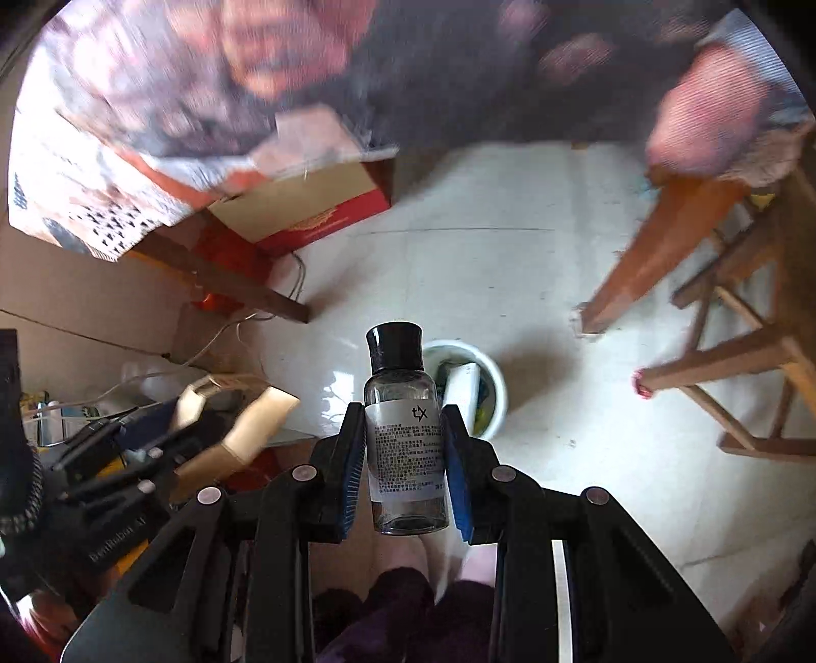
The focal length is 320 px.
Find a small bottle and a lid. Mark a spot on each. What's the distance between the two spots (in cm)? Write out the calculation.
Small bottle: pixel (403, 440), depth: about 9.4 cm
Lid: pixel (395, 343), depth: about 11.4 cm
Gap in the image plane: about 3.0 cm
Depth gap = 11.4 - 9.4 = 2.0 cm
Distance = sqrt(gap in the image plane^2 + depth gap^2) = sqrt(3.0^2 + 2.0^2) = 3.6 cm
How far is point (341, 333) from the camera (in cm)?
73.6
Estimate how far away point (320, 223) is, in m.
0.752
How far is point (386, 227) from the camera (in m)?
0.756
